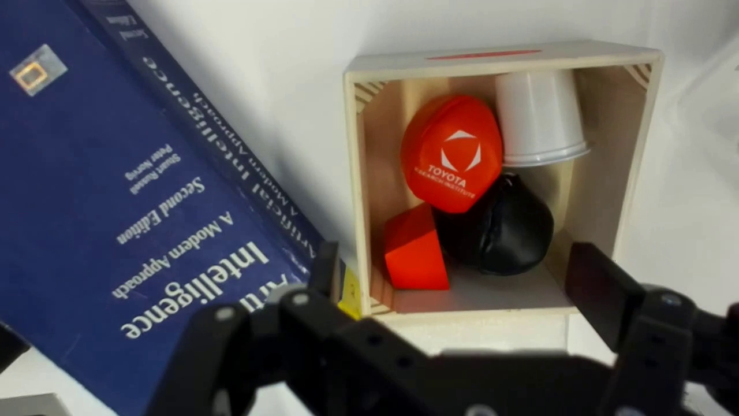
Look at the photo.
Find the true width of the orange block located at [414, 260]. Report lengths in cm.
around 3.1 cm
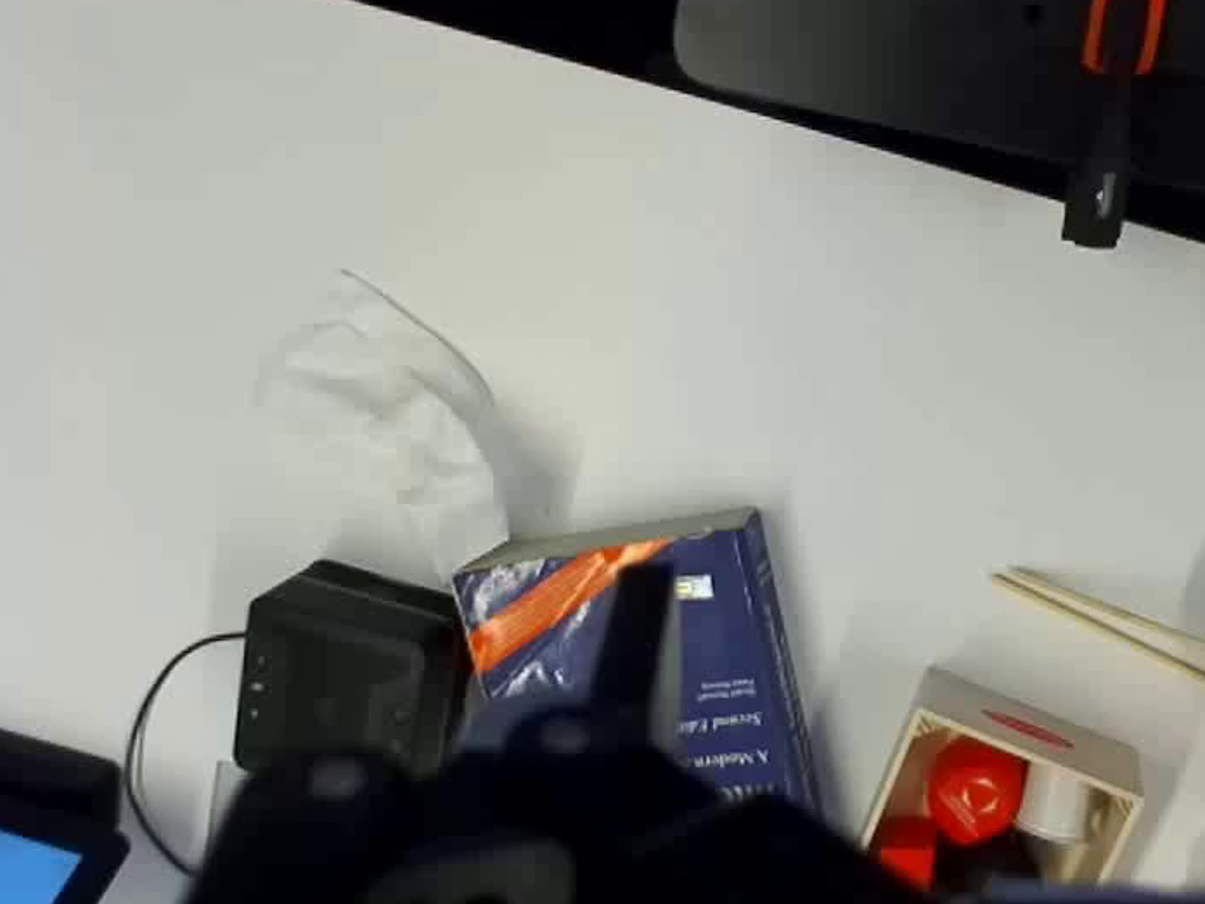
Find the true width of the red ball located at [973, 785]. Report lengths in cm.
around 5.3 cm
